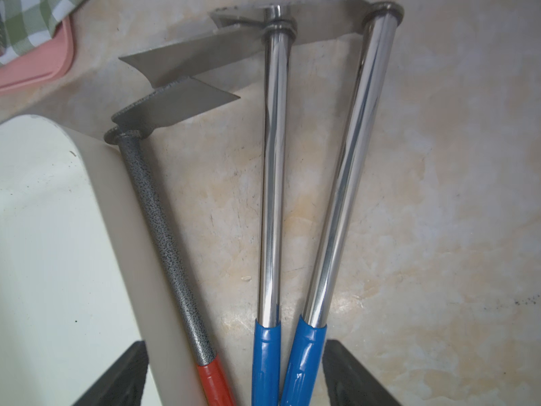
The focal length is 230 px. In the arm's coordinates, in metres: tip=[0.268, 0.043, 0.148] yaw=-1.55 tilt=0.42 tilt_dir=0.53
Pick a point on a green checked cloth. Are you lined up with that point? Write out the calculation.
Green checked cloth: pixel (32, 17)
Going straight down, the gripper lands at: (266, 259)
Offset right in the picture ≈ -0.245 m
Offset up in the picture ≈ 0.223 m
Picture right, in the arm's axes = (cos(yaw), sin(yaw)) = (cos(-1.55), sin(-1.55)) = (0.021, -1.000)
Picture up, in the arm's axes = (-sin(yaw), cos(yaw)) = (1.000, 0.021)
Move = offset right · picture right + offset up · picture up = -0.245 · (0.021, -1.000) + 0.223 · (1.000, 0.021) = (0.218, 0.250) m
New position = tip + move = (0.268, 0.043) + (0.218, 0.250) = (0.486, 0.293) m
Length of the move = √(0.218² + 0.250²) = 0.332 m
Lined up (within 0.02 m)? 0.332 ≥ 0.02, so no
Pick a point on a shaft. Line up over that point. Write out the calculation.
Shaft: pixel (127, 140)
Going straight down, the gripper lands at: (266, 259)
Offset right in the picture ≈ -0.130 m
Offset up in the picture ≈ 0.101 m
Picture right, in the arm's axes = (cos(yaw), sin(yaw)) = (cos(-1.55), sin(-1.55)) = (0.021, -1.000)
Picture up, in the arm's axes = (-sin(yaw), cos(yaw)) = (1.000, 0.021)
Move = offset right · picture right + offset up · picture up = -0.130 · (0.021, -1.000) + 0.101 · (1.000, 0.021) = (0.098, 0.132) m
New position = tip + move = (0.268, 0.043) + (0.098, 0.132) = (0.366, 0.175) m
Length of the move = √(0.098² + 0.132²) = 0.164 m
Lined up to begin with (within 0.02 m)? 0.164 ≥ 0.02, so no
